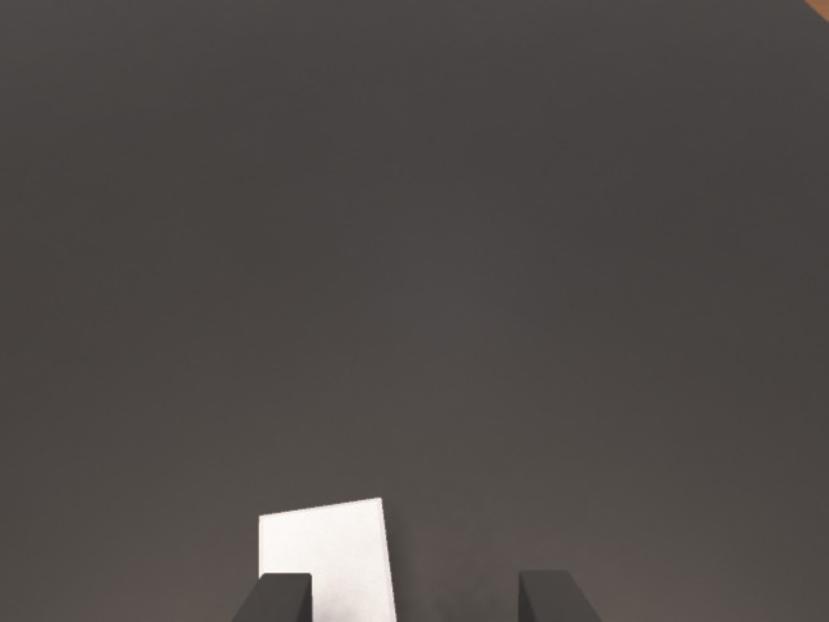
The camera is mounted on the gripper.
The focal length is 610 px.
range to point column 823, row 169 (inches): 12.5
range to point column 656, row 548 (inches): 7.8
range to point column 624, row 161 (inches): 12.7
